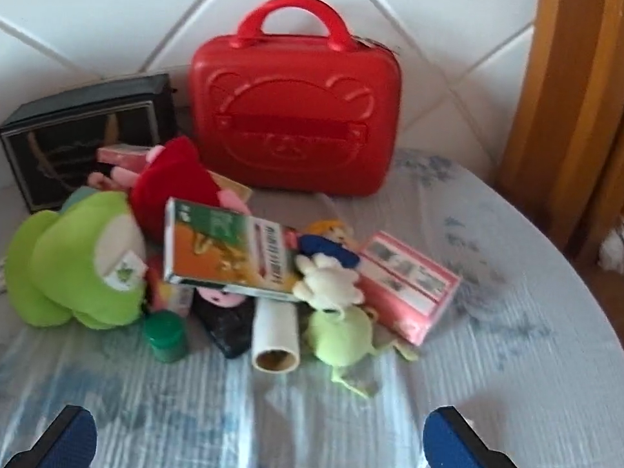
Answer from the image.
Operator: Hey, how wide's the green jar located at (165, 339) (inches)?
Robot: 1.7 inches
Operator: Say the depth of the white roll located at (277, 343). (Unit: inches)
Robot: 14.6 inches
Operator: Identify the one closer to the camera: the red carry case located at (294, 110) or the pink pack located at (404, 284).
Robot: the pink pack
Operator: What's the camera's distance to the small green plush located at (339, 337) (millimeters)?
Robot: 373 millimeters
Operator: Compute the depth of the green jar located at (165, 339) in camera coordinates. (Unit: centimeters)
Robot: 38.8 centimeters
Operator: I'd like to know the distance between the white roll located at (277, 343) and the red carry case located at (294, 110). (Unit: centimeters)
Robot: 31.4 centimeters
